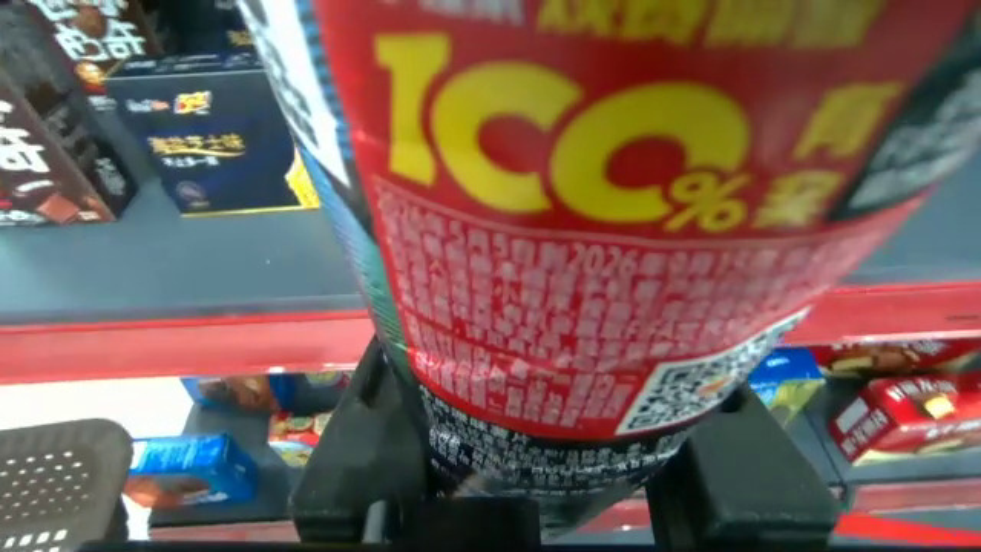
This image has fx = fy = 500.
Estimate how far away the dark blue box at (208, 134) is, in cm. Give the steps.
True span ~ 10.0 cm
Opposite edges: (176, 58), (241, 211)
Span in the image = sqrt((241 - 176)**2 + (211 - 58)**2) = 166 px
Distance from the camera = focal length * true span / span in the image = 500 * 10.0 / 166 = 30.1 cm
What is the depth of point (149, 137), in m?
0.307
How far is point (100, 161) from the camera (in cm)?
33.2
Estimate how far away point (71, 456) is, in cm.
30.9
